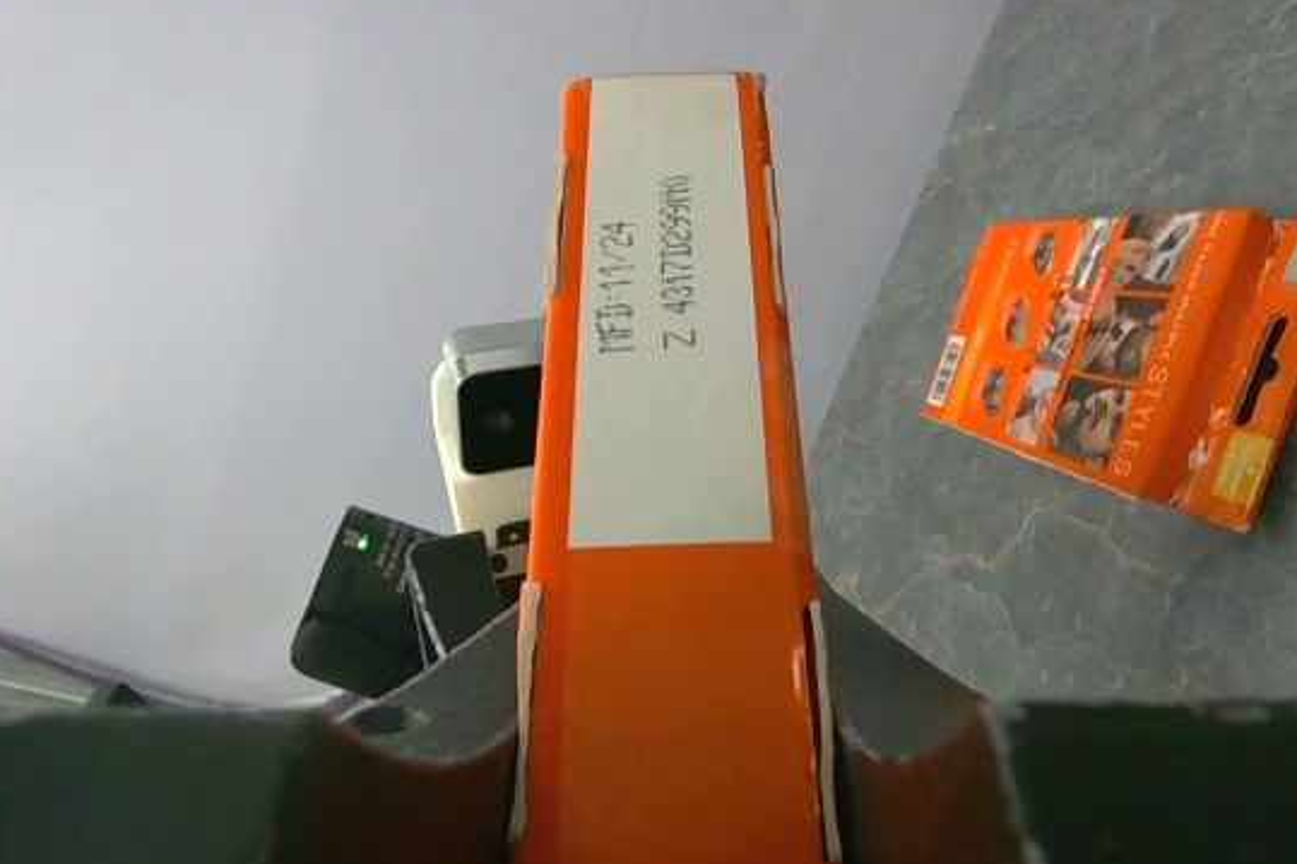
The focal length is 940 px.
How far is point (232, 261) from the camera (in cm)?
66.4
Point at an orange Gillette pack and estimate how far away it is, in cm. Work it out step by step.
Location: (1127, 350)
Endpoints: (1081, 474), (1179, 213)
Span in the image = √((1179 - 1081)² + (474 - 213)²) = 279 px
Real span ≈ 9.7 cm
Depth = focal length × real span / span in the image = 940 × 9.7 / 279 = 32.7 cm
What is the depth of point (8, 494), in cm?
70.3
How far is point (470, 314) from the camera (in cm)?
69.3
